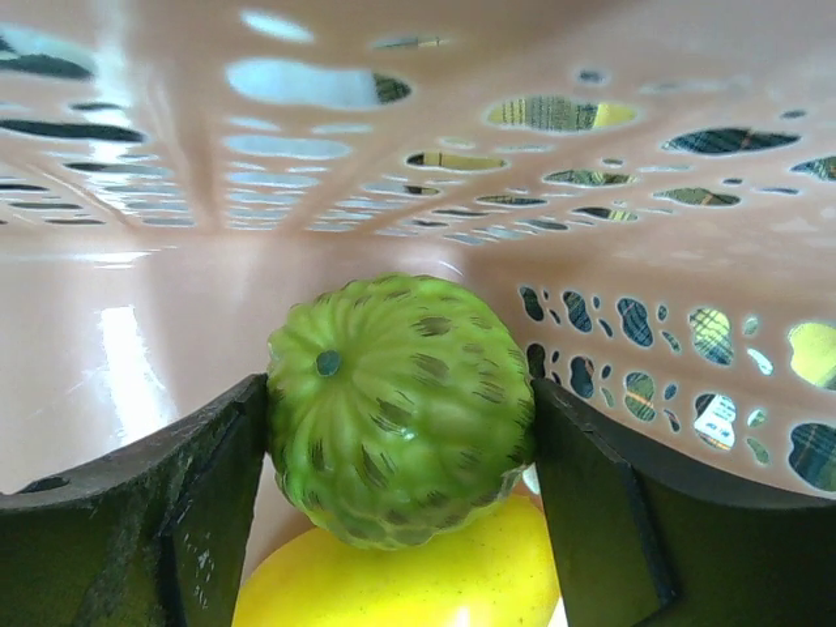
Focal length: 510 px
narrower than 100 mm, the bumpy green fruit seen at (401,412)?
yes
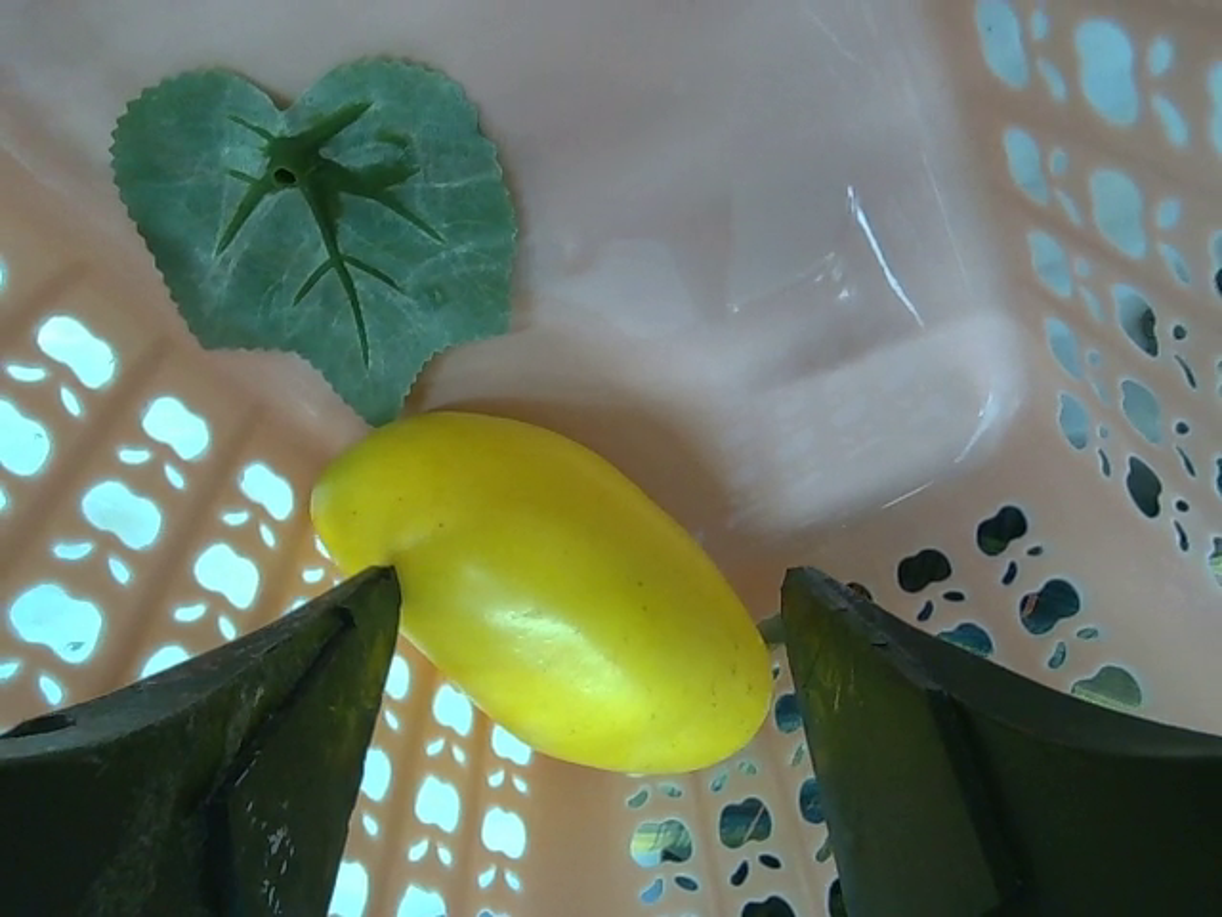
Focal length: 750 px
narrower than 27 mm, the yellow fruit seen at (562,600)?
no
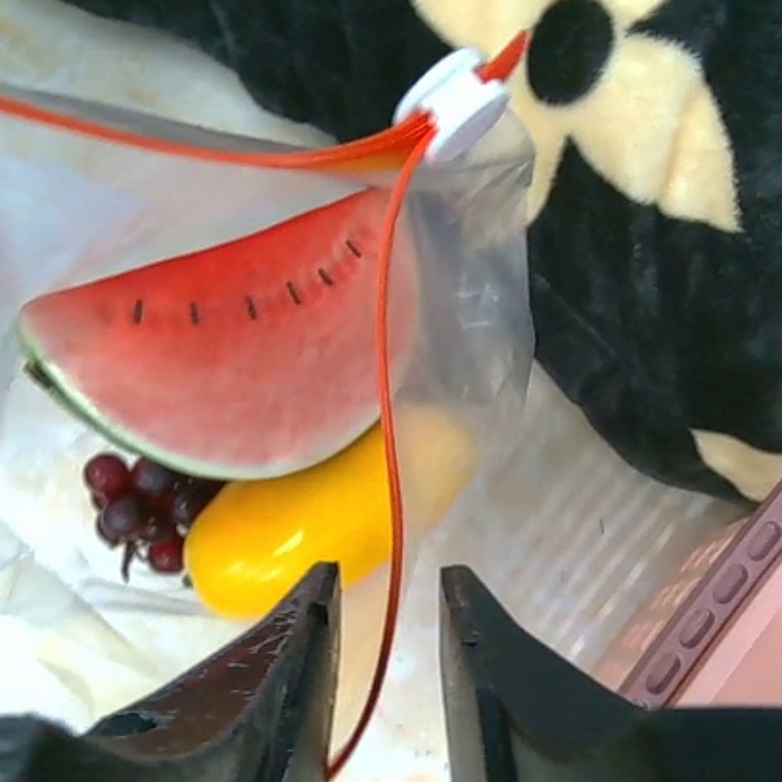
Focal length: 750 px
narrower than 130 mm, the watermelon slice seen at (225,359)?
yes
